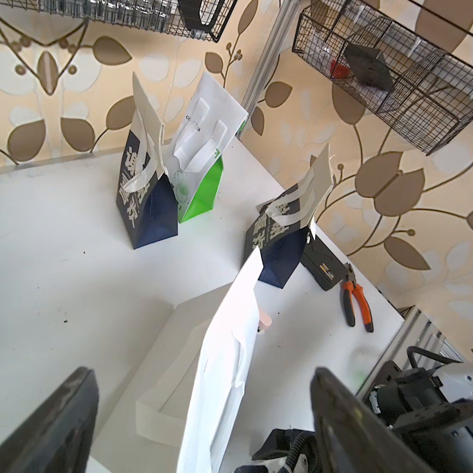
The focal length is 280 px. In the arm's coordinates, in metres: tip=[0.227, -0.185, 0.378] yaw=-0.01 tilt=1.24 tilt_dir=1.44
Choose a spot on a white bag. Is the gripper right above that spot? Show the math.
White bag: at (220, 363)
Spot straight below the gripper: (111, 469)
Gap right in the picture ~ 0.081 m
Gap up in the picture ~ 0.071 m
Picture right, in the arm's axes = (cos(yaw), sin(yaw)) = (cos(-0.01), sin(-0.01)) = (1.000, -0.010)
Picture up, in the arm's axes = (-sin(yaw), cos(yaw)) = (0.010, 1.000)
Move = gap right * picture right + gap up * picture up = 0.081 * (1.000, -0.010) + 0.071 * (0.010, 1.000) = (0.082, 0.070) m
Goal = tip + move = (0.227, -0.185) + (0.082, 0.070) = (0.309, -0.115) m
Distance to move = sqrt(0.082**2 + 0.070**2) = 0.108 m
Lined up (within 0.02 m)? 0.108 >= 0.02, so no
